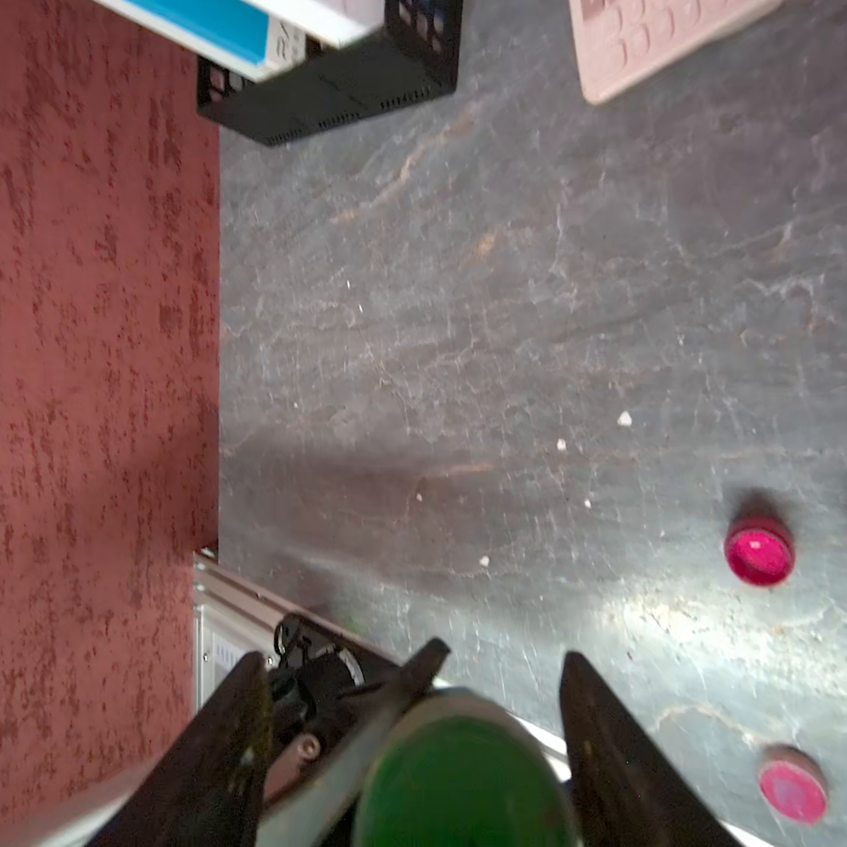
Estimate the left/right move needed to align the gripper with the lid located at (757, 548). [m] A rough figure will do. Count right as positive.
0.19
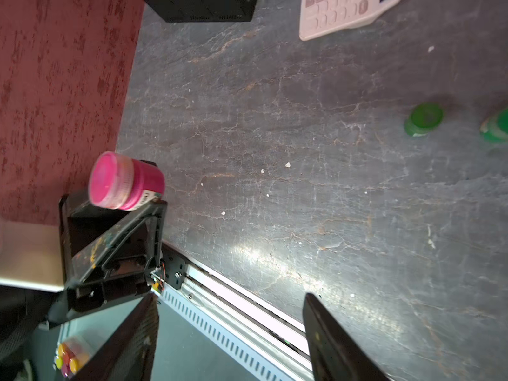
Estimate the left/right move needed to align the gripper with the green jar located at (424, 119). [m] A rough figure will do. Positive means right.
0.24
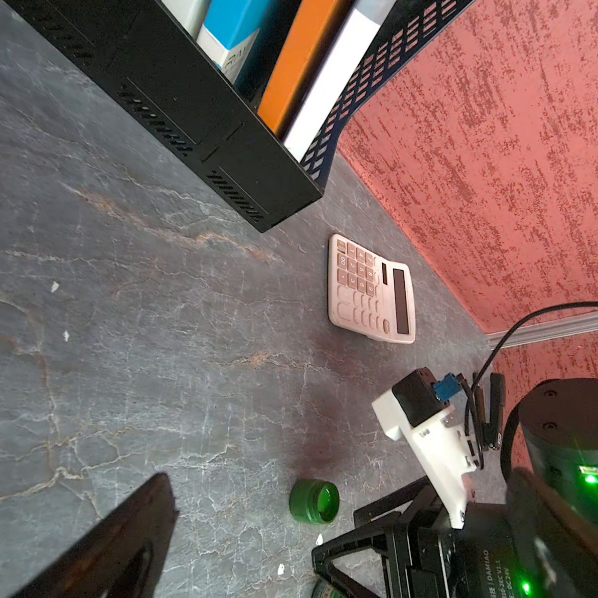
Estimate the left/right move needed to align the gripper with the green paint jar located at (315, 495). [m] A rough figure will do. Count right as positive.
-0.02
